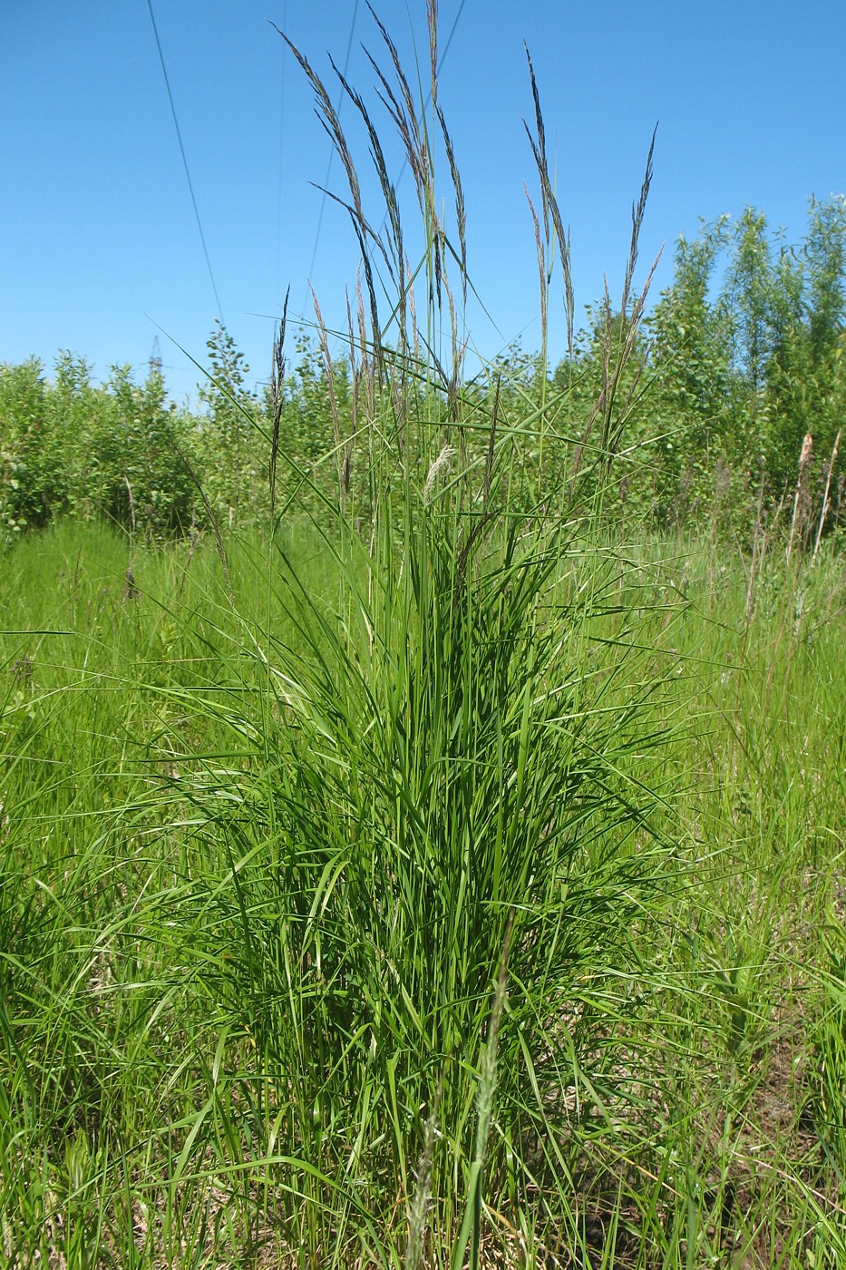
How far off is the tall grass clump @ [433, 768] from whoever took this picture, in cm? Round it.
Its depth is about 124 centimetres.
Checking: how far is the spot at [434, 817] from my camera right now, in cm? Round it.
Maybe 125 centimetres.
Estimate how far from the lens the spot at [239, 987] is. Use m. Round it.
It's 1.26 metres away.
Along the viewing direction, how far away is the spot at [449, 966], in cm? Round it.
Depth: 122 centimetres.
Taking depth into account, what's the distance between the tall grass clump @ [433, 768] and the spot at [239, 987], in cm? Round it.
I'd say 31 centimetres.
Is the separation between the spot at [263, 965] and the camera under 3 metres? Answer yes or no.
yes
